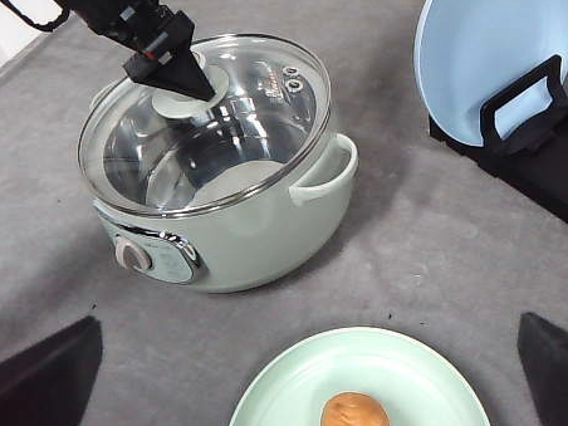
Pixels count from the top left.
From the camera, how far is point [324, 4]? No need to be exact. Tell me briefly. Roughly 851 mm from the viewpoint.
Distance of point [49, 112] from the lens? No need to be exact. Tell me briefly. The depth is 835 mm.
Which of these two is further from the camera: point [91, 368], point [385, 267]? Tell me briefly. I think point [385, 267].
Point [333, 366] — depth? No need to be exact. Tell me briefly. Close to 477 mm.
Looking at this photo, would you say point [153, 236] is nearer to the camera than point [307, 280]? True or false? true
